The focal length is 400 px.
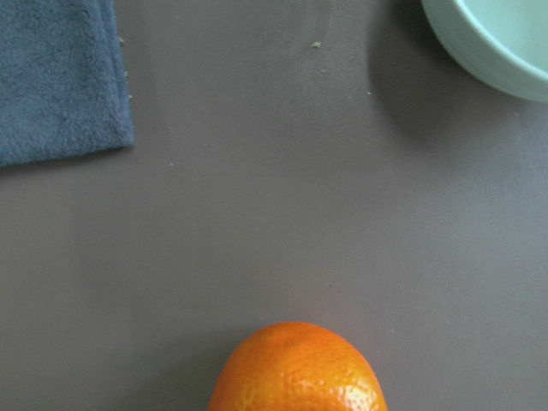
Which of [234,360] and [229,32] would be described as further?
[229,32]

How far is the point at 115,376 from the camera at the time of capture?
188 millimetres

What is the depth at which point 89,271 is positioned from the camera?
0.191 metres

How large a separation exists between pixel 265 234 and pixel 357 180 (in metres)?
0.052

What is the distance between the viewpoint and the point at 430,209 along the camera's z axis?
0.195m

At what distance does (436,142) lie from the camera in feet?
0.648

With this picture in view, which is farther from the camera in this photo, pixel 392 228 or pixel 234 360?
pixel 392 228

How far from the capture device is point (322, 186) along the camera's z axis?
19.5 cm

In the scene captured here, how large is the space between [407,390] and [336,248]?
7.5 centimetres

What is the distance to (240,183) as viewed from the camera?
0.639ft

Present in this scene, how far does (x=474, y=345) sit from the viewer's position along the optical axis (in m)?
0.191

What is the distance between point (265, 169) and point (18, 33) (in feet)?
0.442

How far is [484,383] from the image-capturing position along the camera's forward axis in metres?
0.190

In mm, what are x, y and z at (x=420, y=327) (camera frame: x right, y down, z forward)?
(70, 60, 191)

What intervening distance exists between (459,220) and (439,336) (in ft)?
0.187

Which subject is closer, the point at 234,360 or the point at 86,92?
the point at 234,360

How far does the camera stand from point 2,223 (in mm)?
192

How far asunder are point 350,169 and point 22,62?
0.542ft

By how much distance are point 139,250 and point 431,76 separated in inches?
6.63

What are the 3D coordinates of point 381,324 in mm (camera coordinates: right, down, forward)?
(51, 58, 191)

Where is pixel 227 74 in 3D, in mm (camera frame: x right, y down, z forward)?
(-24, -65, 198)
